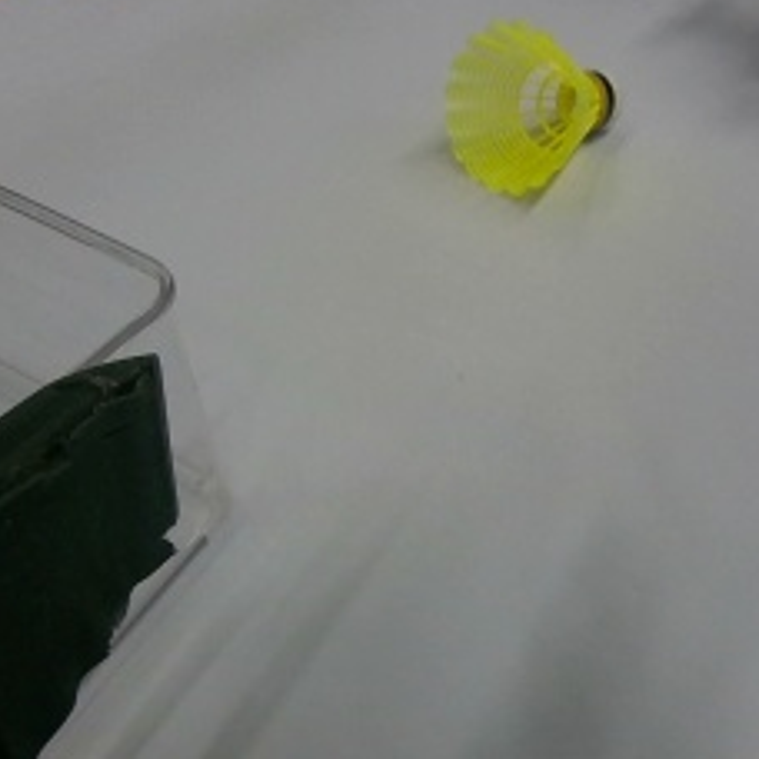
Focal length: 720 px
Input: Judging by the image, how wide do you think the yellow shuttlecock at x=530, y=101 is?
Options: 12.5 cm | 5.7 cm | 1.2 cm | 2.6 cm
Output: 5.7 cm
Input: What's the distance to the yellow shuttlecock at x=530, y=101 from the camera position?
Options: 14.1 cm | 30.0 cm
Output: 30.0 cm
